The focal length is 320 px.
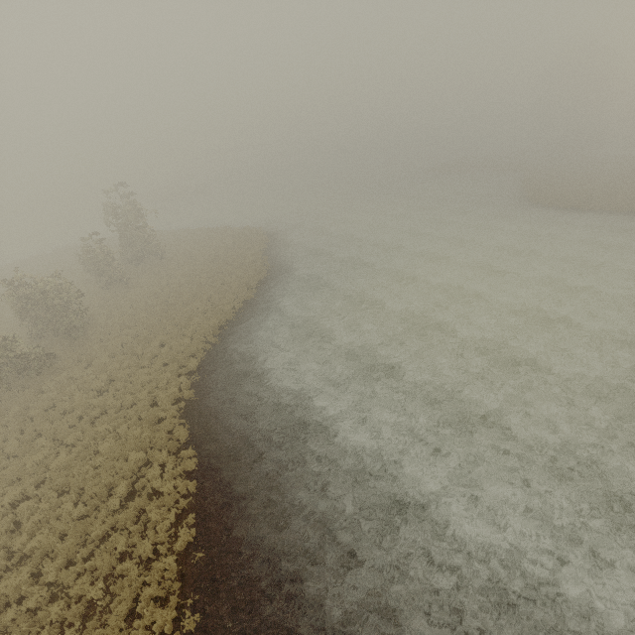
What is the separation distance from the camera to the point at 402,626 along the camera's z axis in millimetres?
8406

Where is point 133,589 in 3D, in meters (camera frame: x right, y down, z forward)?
(-5.48, 8.11, 9.45)

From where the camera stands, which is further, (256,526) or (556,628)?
(256,526)

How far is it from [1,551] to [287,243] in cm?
3098

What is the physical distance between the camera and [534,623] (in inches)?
325

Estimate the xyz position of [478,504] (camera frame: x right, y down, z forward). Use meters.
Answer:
(5.52, 6.41, 10.88)

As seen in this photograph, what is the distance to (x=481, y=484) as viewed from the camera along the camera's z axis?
11.4m

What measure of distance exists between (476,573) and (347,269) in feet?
74.8

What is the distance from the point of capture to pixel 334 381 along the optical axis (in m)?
16.5

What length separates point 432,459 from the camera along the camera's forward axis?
12406 mm

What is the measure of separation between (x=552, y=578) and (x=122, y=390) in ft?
62.1

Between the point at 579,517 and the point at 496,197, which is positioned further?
the point at 496,197

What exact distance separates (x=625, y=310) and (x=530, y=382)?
34.7 feet

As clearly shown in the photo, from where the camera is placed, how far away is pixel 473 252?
1170 inches

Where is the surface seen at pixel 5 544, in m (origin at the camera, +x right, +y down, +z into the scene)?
(-10.73, 7.80, 10.92)

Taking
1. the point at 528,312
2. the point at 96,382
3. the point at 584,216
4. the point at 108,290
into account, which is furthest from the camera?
the point at 584,216

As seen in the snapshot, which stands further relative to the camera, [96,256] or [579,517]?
[96,256]

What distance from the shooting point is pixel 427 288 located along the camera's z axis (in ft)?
80.9

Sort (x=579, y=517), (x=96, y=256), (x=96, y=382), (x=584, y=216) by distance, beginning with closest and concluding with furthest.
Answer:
(x=579, y=517) < (x=96, y=382) < (x=96, y=256) < (x=584, y=216)

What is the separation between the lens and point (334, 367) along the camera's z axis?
57.4ft
